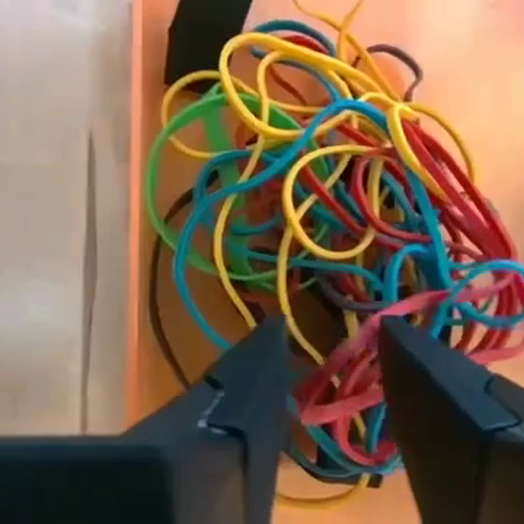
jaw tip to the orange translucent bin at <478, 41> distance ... 0.177m
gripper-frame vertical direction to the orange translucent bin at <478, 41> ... up
